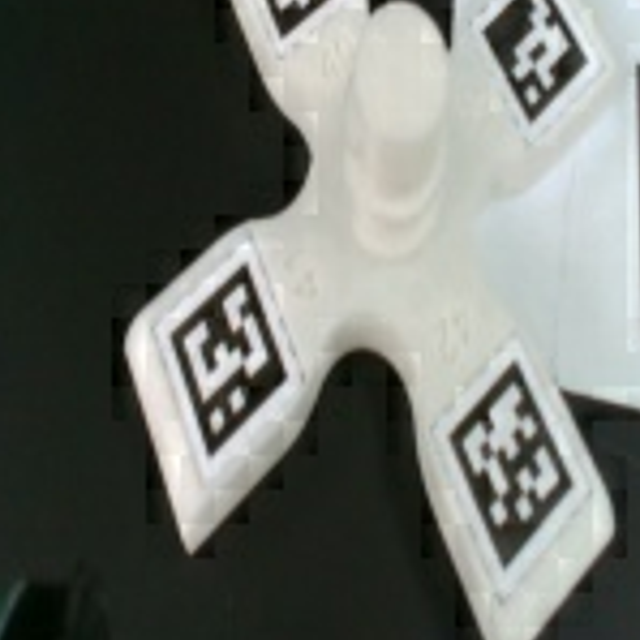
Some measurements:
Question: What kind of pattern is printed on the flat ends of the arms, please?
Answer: They have black-and-white blocky patterns that look like fiducial markers.

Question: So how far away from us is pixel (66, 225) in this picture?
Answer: Relative to the camera, pixel (66, 225) sits at a depth of 179 millimeters.

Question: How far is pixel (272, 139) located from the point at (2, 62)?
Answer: Pixel (272, 139) and the point at (2, 62) are 76 millimeters apart.

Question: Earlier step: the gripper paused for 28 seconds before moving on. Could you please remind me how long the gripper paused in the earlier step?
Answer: The gripper paused for 28 seconds.

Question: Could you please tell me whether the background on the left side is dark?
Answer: Yes, it is dark.

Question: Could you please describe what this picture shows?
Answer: A whitish object with several arms spreading from a rounded central post, each arm carrying a black-and-white square marker, is seen against a mostly dark background.

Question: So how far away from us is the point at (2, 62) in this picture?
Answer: Along the camera's viewing axis, the point at (2, 62) is 192 millimeters out.

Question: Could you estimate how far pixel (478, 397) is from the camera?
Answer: Pixel (478, 397) lies at roughly 152 millimeters from the camera.

